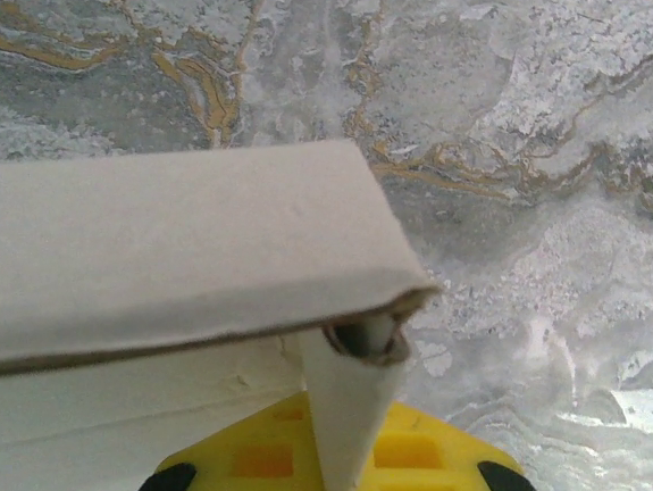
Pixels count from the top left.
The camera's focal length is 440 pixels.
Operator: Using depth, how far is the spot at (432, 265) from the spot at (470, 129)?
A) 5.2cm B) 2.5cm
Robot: A) 5.2cm
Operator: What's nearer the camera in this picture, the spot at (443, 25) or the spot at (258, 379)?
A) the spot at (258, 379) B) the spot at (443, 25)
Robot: A) the spot at (258, 379)
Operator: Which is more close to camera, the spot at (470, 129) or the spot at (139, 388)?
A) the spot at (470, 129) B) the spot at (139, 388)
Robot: B) the spot at (139, 388)
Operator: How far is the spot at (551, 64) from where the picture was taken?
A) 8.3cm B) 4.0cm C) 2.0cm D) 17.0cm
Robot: D) 17.0cm
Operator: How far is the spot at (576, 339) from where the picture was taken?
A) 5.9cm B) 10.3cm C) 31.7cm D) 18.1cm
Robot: D) 18.1cm
